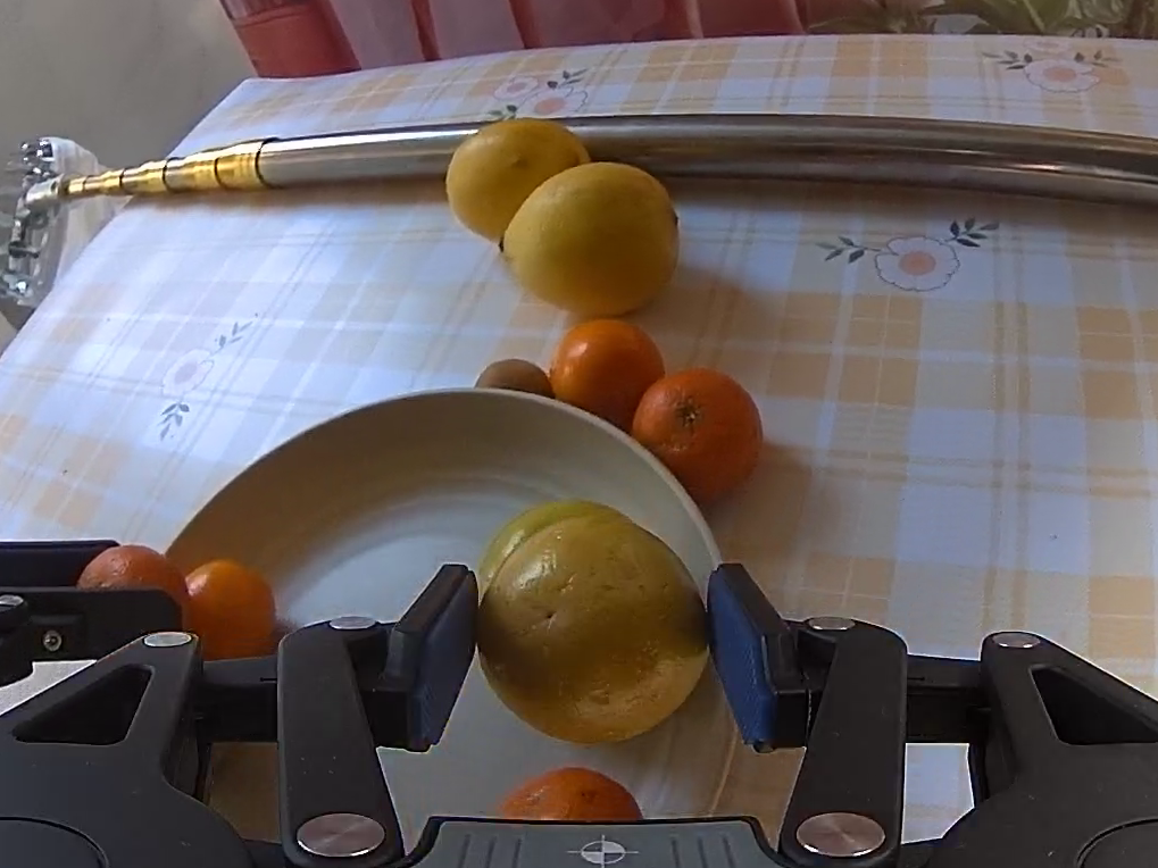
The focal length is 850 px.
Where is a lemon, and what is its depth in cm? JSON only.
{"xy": [496, 165], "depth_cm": 32.5}
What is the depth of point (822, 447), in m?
0.26
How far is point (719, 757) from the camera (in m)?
0.19
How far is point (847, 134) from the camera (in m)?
0.31
